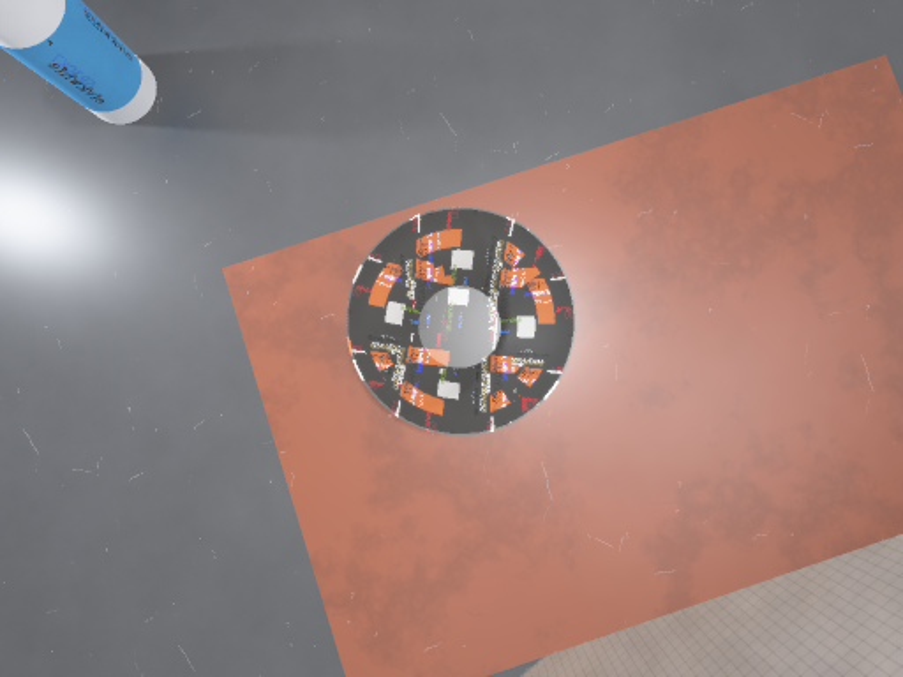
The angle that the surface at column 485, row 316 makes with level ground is 0 deg.
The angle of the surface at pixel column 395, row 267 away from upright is 38 deg.
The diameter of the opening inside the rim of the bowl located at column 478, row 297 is 4.8 inches.
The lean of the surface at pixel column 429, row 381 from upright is 42 deg.
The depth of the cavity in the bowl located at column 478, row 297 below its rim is 1.7 inches.
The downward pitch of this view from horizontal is 86 deg.
